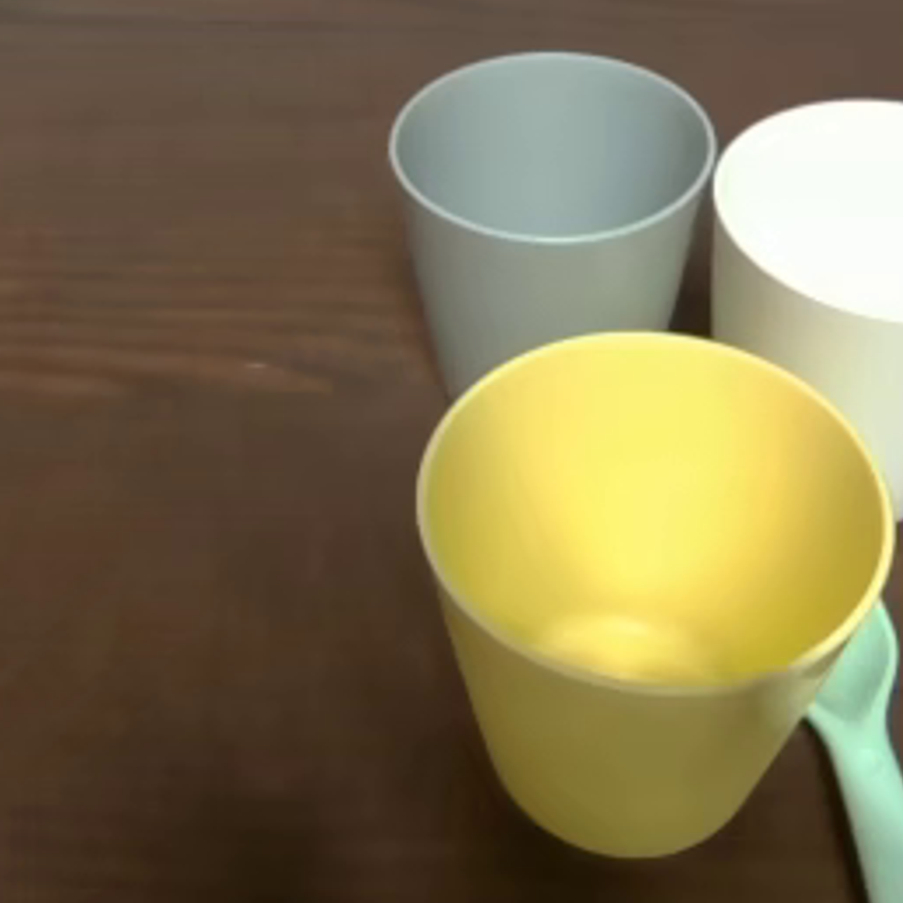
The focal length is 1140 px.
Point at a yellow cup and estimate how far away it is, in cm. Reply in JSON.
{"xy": [656, 516], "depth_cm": 23.8}
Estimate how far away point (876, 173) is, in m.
0.274
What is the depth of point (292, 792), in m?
0.238
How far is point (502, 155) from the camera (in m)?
0.310
